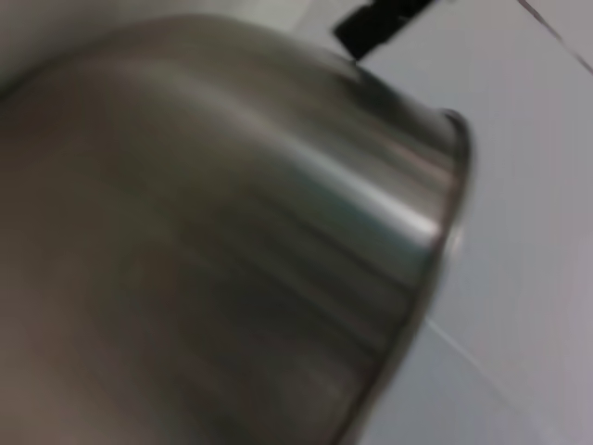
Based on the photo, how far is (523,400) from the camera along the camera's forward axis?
0.95 m

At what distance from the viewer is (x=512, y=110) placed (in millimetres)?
724

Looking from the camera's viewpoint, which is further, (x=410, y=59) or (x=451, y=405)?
(x=451, y=405)

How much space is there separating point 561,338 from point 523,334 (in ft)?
0.18

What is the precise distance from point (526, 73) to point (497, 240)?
24.4cm

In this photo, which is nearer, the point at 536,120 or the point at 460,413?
the point at 536,120

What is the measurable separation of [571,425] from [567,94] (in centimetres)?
57.3

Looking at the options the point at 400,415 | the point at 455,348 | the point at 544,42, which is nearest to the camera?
the point at 544,42

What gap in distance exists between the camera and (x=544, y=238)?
2.615ft

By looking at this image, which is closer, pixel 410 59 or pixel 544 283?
pixel 410 59

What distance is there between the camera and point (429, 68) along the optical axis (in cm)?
72.9

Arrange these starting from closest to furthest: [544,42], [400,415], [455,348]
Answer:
[544,42] < [400,415] < [455,348]

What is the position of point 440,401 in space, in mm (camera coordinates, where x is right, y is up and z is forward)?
(206, -266, 845)

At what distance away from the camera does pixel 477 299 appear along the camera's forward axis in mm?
883

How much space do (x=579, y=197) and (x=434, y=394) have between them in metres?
0.35

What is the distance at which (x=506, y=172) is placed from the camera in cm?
76.7

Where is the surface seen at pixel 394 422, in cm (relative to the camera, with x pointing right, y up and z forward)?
(12.3, -26.8, 76.2)

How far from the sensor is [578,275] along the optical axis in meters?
0.81

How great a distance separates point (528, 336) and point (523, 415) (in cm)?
17.1

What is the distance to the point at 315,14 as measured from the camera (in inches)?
27.83

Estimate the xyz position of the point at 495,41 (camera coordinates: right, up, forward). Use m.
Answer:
(0.234, 0.222, 0.689)

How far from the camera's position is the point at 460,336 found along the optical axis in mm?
929

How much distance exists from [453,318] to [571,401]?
0.776 ft
